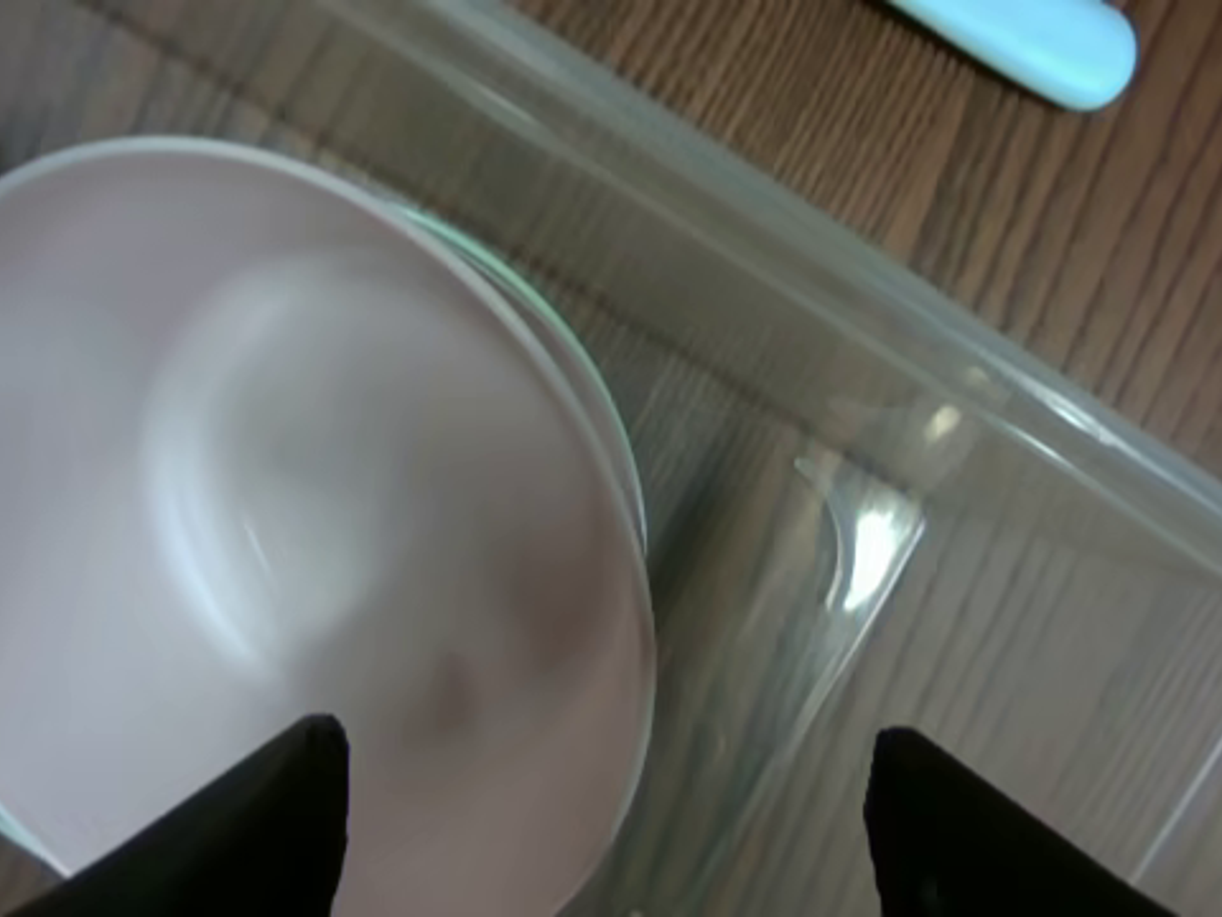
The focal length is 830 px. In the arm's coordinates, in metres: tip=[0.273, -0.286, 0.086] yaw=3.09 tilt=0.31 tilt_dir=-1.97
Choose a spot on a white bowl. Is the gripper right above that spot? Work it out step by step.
White bowl: pixel (245, 510)
Where the gripper would land: (565, 540)
Error right in the picture ≈ -0.066 m
Error up in the picture ≈ 0.010 m
Picture right, in the arm's axes = (cos(yaw), sin(yaw)) = (cos(3.09), sin(3.09)) = (-0.999, 0.052)
Picture up, in the arm's axes = (-sin(yaw), cos(yaw)) = (-0.052, -0.999)
Move = error right * picture right + error up * picture up = -0.066 * (-0.999, 0.052) + 0.010 * (-0.052, -0.999) = (0.065, -0.013) m
Goal = tip + move = (0.273, -0.286) + (0.065, -0.013) = (0.338, -0.299) m
Distance to move = sqrt(0.065^2 + (-0.013)^2) = 0.066 m
Lined up (within 0.02 m)? 0.066 >= 0.02, so no
